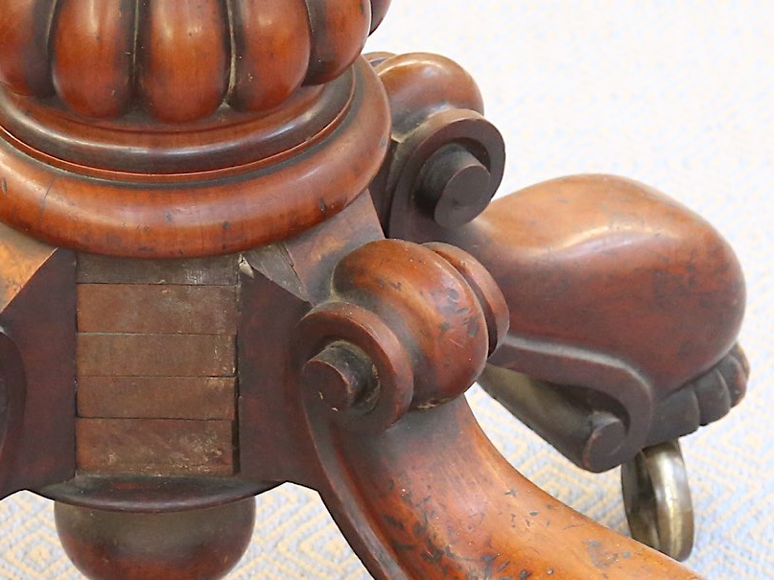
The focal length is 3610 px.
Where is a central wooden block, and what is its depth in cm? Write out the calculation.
Position in the image: (156, 365)
Edges: (156, 260), (158, 475)
Size in pixels = sqrt((158 - 156)^2 + (475 - 260)^2) = 215 px
Actual size: about 10.0 cm
Distance = focal length * actual size / size in pixels = 3610 * 10.0 / 215 = 167.9 cm
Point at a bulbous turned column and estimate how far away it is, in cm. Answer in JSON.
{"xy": [162, 16], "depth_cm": 155.6}
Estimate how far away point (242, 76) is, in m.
1.58
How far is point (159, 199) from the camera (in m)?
1.61
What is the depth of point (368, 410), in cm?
161.5
